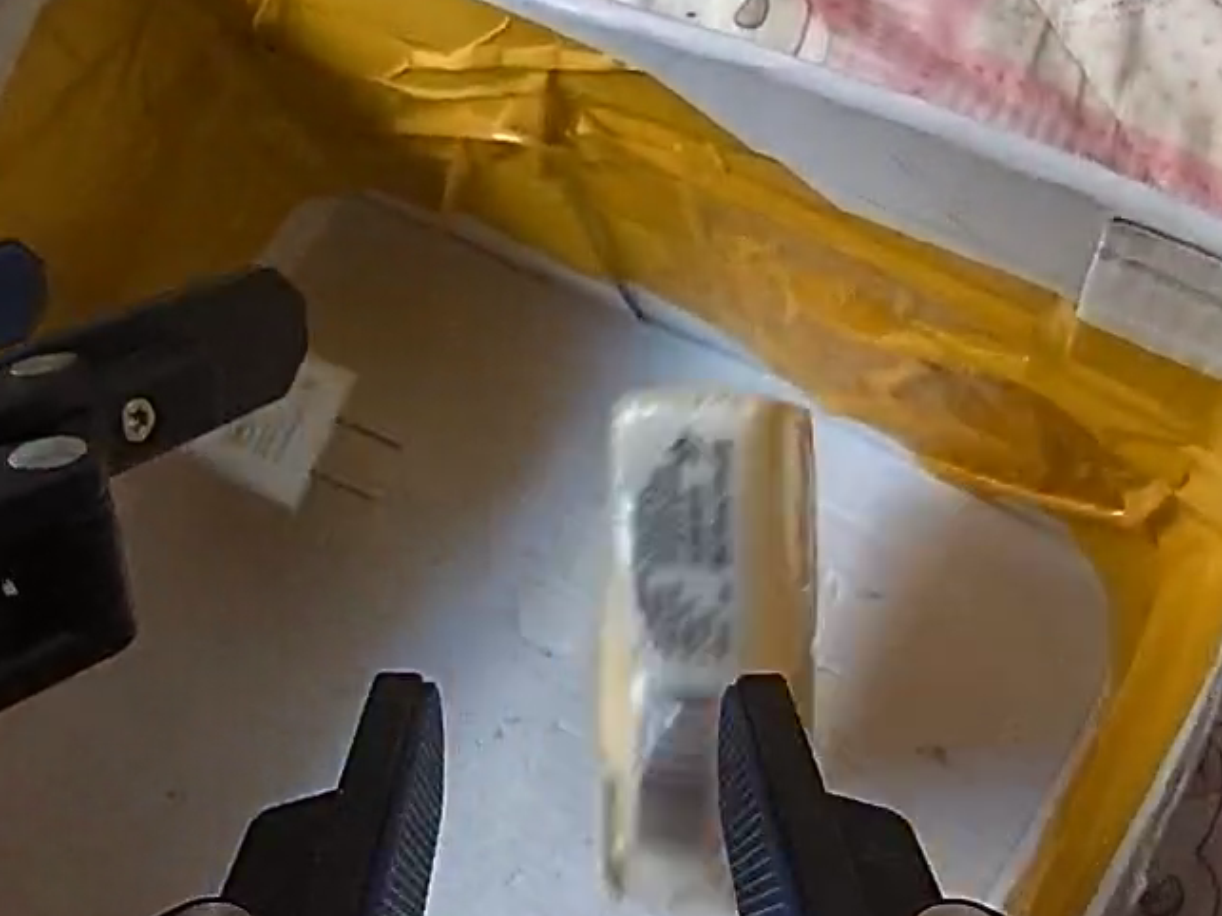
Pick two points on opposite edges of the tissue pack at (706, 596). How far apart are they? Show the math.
True size ≈ 7.1 cm
Edge pixels: (706, 394), (706, 884)
Apparent size = 884 - 394 = 490 px
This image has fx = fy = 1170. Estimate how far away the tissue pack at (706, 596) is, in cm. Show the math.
Distance = focal length × true size / apparent size = 1170 × 7.1 / 490 = 17.0 cm
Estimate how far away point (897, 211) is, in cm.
15.2
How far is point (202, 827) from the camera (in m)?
0.25
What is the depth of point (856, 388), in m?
0.22
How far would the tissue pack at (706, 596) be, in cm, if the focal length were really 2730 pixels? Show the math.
Distance = focal length × true size / apparent size = 2730 × 7.1 / 490 = 39.6 cm
